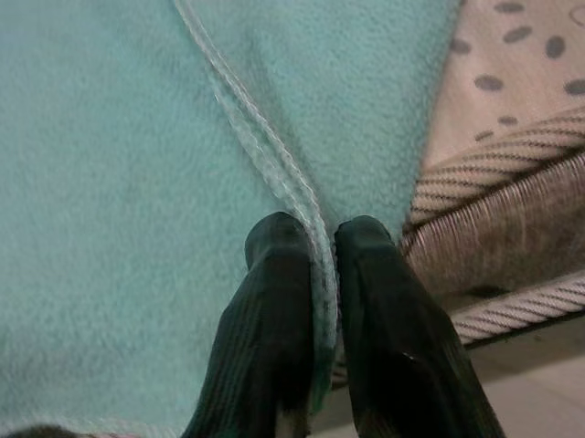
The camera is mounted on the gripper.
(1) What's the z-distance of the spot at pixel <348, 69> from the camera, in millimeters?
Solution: 115 millimeters from the camera.
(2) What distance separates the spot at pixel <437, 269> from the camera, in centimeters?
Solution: Around 10.4 centimeters.
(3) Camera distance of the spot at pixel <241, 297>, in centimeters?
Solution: Close to 6.7 centimeters.
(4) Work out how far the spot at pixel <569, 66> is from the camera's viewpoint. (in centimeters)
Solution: The camera is 10.7 centimeters from the spot at pixel <569, 66>.
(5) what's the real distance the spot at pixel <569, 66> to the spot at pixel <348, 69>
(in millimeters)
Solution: Somewhere around 63 millimeters.
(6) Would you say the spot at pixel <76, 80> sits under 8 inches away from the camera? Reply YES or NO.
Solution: YES
